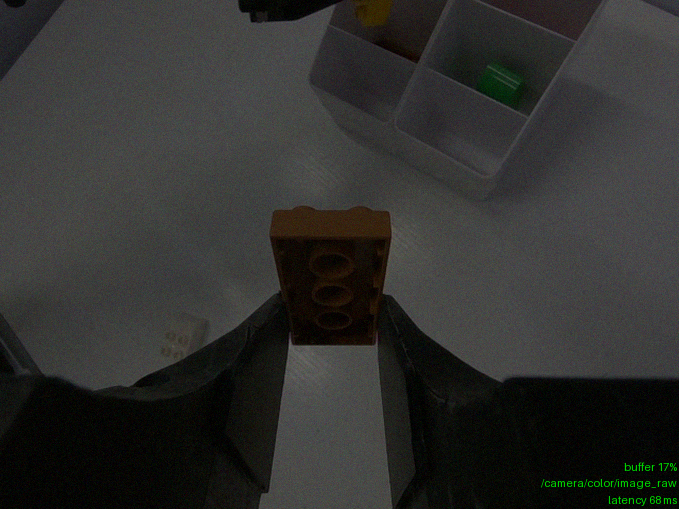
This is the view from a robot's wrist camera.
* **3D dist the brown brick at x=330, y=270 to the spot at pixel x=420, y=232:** 0.28 meters
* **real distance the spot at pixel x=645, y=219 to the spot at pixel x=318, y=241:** 0.35 meters
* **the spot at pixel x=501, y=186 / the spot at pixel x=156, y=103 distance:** 0.42 meters
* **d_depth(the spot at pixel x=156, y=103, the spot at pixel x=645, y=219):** 0.16 meters
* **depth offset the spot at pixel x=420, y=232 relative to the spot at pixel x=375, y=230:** 0.29 meters
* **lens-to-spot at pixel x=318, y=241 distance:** 0.12 meters
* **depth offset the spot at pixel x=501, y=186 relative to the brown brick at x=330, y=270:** 0.26 meters
